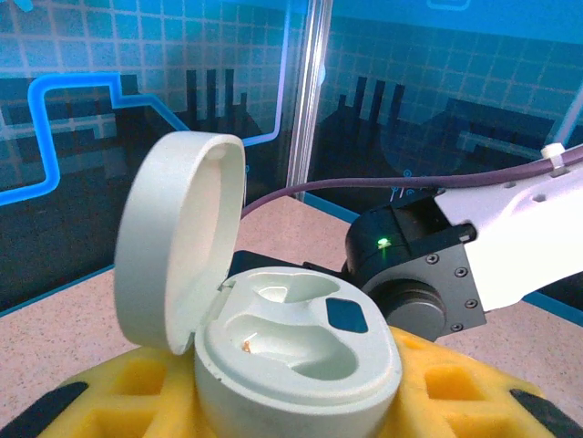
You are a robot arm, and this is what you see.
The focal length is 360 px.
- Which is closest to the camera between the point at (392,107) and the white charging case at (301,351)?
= white charging case at (301,351)
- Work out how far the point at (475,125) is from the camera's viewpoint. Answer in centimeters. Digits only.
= 64.4
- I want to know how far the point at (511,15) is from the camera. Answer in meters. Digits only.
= 0.562
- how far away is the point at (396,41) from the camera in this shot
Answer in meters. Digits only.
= 0.681
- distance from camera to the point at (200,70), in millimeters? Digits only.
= 602
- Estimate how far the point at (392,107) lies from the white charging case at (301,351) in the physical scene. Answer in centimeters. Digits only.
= 73.6
